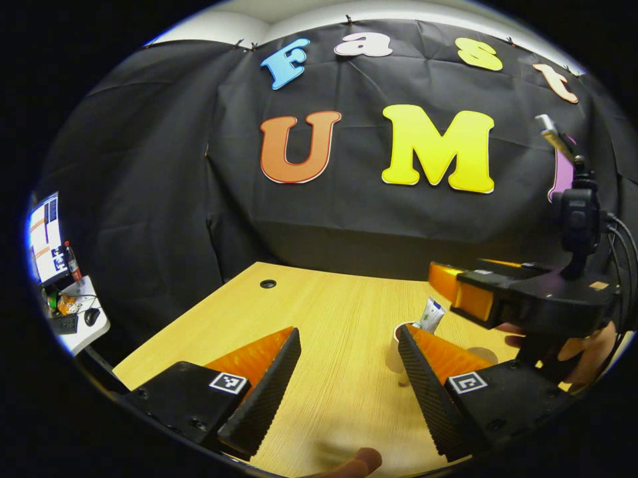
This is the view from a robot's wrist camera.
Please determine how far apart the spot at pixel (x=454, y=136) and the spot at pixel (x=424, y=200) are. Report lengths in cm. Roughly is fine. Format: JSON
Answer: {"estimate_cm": 24}
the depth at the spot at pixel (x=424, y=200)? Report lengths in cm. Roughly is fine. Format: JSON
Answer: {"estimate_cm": 52}
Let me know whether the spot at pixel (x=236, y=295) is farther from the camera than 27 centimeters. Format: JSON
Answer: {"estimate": true}
